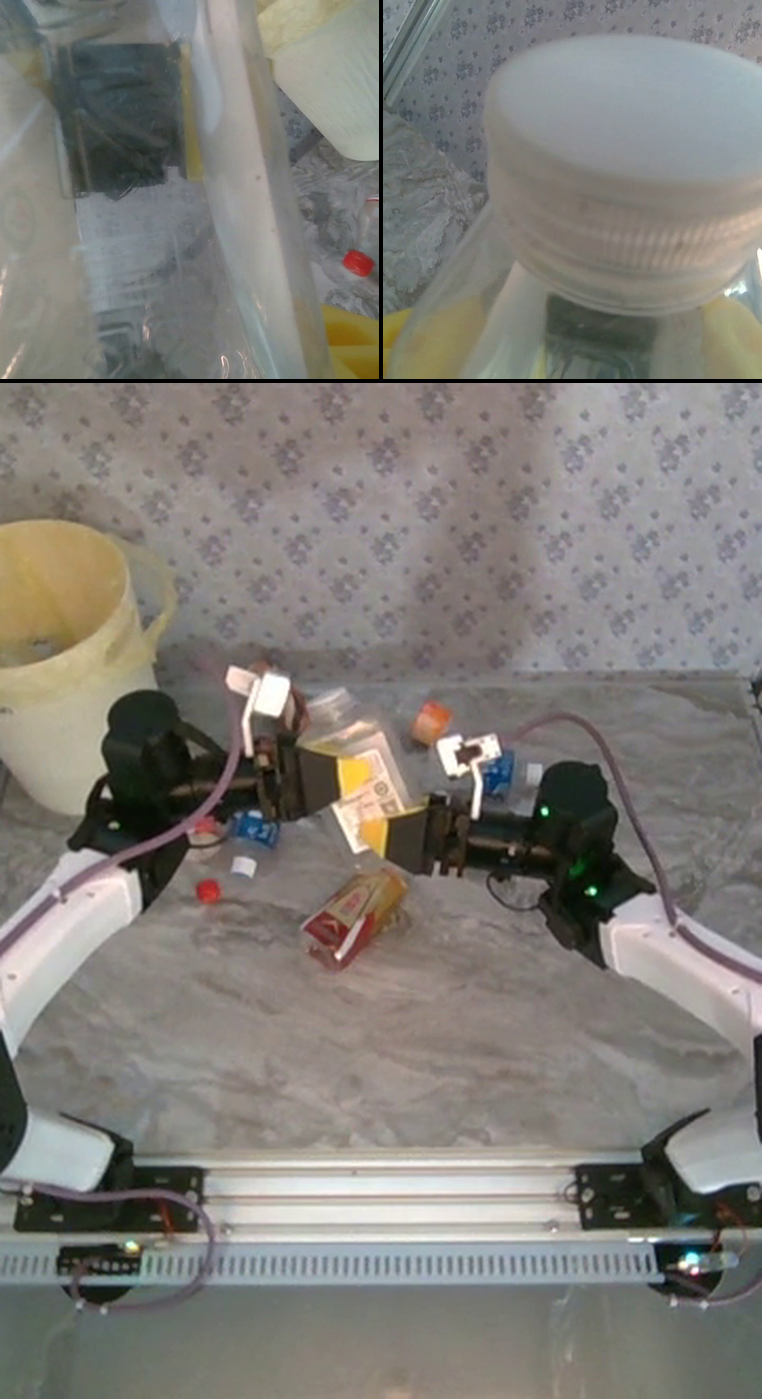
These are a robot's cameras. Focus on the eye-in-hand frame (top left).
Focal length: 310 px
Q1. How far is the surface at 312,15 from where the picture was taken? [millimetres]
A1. I'd say 371 mm.

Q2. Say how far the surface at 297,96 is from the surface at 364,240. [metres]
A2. Best guess: 0.240 m.

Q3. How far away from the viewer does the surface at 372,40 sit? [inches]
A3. Maybe 15.1 in.

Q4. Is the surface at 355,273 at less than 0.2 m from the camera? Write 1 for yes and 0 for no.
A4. 0

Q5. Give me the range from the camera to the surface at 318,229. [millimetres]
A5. The depth is 501 mm.

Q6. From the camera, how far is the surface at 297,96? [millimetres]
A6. Around 506 mm.

